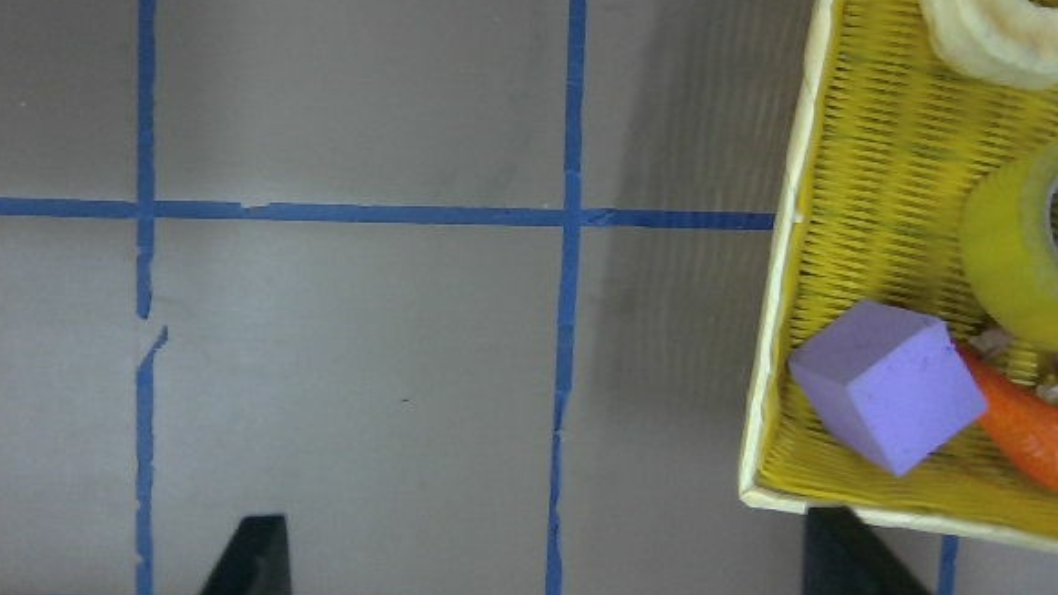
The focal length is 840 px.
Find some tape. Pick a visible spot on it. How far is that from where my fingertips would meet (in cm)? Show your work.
Where the fingertips would meet: at (542, 534), depth ≈ 16.0 cm
Tape: at (1007, 223), depth ≈ 43.0 cm
Ahead = object depth - fingertip depth = 43.0 - 16.0 = 27.0 cm
Right of the fingertips ≈ 25.6 cm
Down from the fingertips ≈ -5.7 cm
Total distance = sqrt(ahead^2 + right^2 + down^2) = sqrt(27.0^2 + 25.6^2 + (-5.7)^2) = 37.6 cm
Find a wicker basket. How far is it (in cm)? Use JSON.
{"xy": [894, 139], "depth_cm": 48.1}
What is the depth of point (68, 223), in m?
0.484
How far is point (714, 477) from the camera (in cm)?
50.1
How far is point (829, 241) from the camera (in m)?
0.481
